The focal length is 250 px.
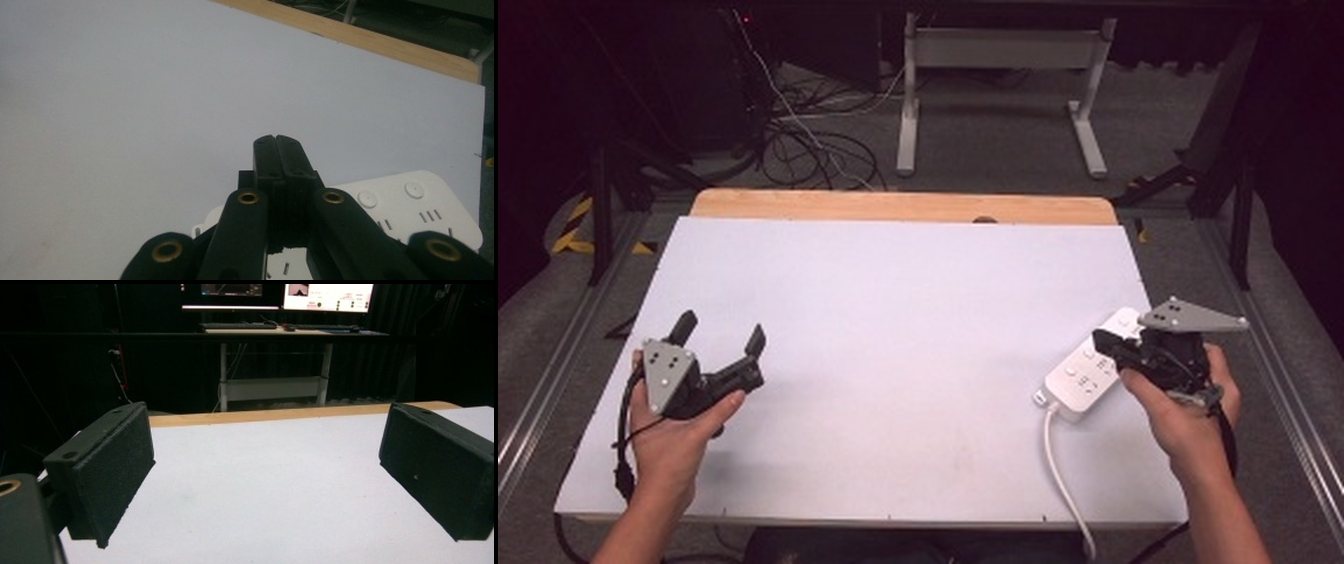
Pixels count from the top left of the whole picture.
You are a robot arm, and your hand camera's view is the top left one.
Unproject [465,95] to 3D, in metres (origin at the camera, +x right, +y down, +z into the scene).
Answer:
(0.285, -0.058, 0.327)

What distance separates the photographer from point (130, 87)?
1.066 ft

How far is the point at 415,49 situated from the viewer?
0.417 metres

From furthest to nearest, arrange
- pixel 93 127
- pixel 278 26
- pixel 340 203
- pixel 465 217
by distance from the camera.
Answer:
pixel 278 26, pixel 93 127, pixel 465 217, pixel 340 203

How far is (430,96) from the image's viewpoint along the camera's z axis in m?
0.325

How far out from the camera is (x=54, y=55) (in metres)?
0.365

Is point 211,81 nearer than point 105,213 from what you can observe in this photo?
No

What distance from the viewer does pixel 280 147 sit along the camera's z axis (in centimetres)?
9.4

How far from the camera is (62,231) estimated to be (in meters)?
0.213

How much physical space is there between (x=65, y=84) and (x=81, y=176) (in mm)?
155

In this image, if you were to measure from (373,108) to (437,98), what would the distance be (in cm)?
9.0

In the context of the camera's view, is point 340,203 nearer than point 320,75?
Yes

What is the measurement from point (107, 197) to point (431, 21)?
223.7 cm

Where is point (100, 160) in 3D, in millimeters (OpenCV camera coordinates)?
(-149, 21, 257)

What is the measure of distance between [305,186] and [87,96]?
0.329 metres

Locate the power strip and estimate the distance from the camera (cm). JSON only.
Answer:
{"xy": [409, 204], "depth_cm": 20.2}

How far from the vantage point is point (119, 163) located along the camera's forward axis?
0.255 meters

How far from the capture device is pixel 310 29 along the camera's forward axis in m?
0.439
